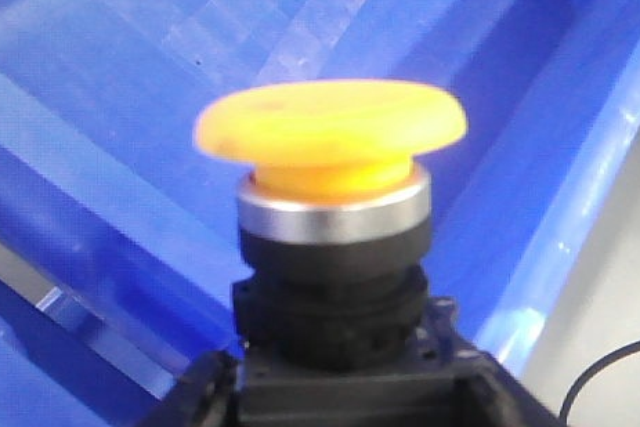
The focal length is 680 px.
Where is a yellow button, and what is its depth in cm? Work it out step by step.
Position in the image: (325, 141)
Edges: (195, 141), (454, 141)
Apparent span = 454 - 195 = 259 px
Physical span ~ 3.7 cm
Distance = focal length * physical span / apparent span = 680 * 3.7 / 259 = 9.7 cm
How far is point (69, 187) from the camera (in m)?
0.176
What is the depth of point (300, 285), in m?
0.102
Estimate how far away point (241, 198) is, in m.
0.100
